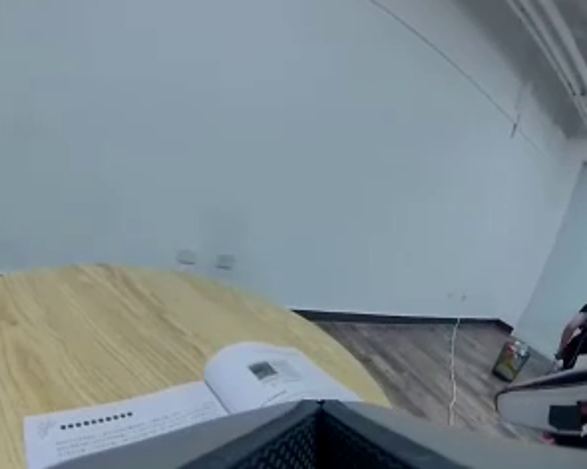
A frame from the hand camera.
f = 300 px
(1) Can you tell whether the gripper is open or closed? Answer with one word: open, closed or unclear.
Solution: Unclear
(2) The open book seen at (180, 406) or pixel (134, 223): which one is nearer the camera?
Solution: the open book seen at (180, 406)
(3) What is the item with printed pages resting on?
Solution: The open book is on the light wooden table.
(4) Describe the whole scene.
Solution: An open book with printed pages lies on a light wooden table with a curved edge. Behind it is a plain pale wall with outlets, and a wood-look floor with a white cable is visible to the right. Part of the dark gripper shows along the bottom of the view.
